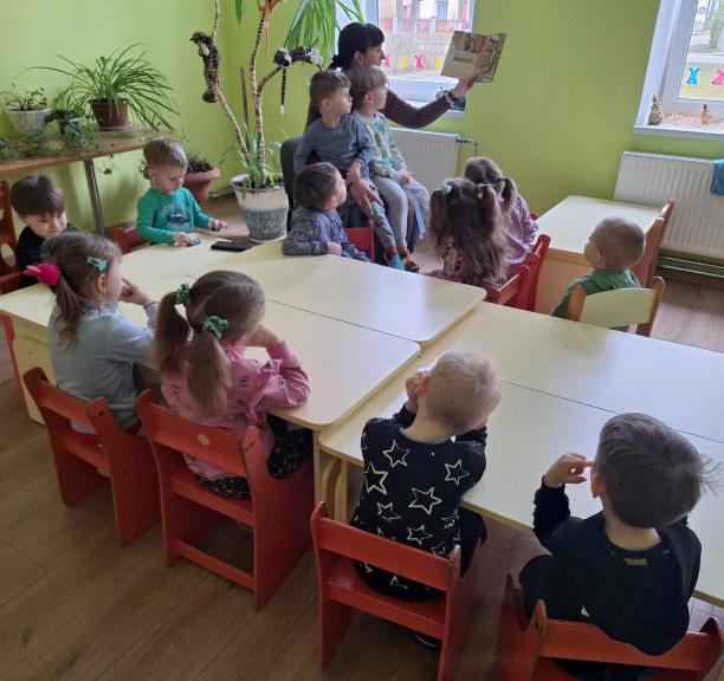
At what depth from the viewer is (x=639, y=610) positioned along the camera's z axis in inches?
42.7

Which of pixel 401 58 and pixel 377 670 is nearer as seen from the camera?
pixel 377 670

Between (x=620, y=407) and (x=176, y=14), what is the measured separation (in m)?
4.31

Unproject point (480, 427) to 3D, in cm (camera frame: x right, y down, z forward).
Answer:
(26, 19, 139)

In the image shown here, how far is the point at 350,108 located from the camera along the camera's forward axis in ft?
9.87

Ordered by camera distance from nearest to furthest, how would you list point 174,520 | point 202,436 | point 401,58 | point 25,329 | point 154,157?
point 202,436
point 174,520
point 25,329
point 154,157
point 401,58

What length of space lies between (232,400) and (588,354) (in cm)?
103

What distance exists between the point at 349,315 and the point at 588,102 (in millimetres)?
2588

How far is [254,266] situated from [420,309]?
70cm

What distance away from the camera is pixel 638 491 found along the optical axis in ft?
3.40

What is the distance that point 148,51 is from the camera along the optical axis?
4.39 metres

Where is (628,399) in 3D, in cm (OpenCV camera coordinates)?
(69, 15, 163)

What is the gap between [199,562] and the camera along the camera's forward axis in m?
1.79

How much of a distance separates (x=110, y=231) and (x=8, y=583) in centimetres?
298

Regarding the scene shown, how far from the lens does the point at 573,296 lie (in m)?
2.01

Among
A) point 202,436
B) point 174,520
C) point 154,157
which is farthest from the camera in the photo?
point 154,157

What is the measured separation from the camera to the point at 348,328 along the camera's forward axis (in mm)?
1935

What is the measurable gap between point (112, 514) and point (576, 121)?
3356mm

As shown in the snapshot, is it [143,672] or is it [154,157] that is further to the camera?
[154,157]

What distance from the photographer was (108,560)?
1848 millimetres

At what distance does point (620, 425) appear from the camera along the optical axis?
3.59 ft

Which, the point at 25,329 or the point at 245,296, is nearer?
the point at 245,296

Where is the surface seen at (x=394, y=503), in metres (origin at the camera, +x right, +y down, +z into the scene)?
(0.07, 0.34, 1.31)
